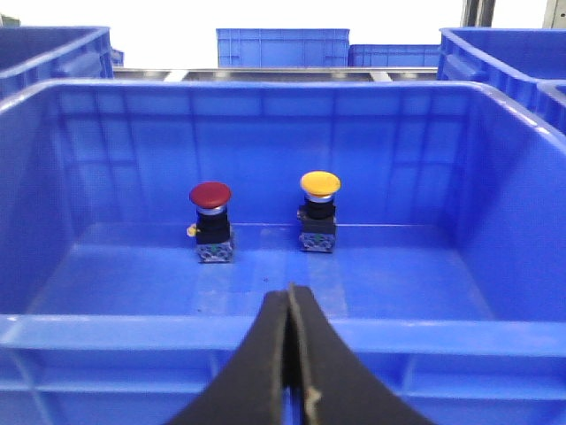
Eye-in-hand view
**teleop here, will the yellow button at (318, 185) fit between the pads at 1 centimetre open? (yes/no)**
no

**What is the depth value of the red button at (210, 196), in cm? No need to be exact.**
39

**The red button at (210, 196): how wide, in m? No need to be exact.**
0.04

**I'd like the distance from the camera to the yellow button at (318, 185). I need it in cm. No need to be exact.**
40

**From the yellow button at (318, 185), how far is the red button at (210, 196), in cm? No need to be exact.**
10

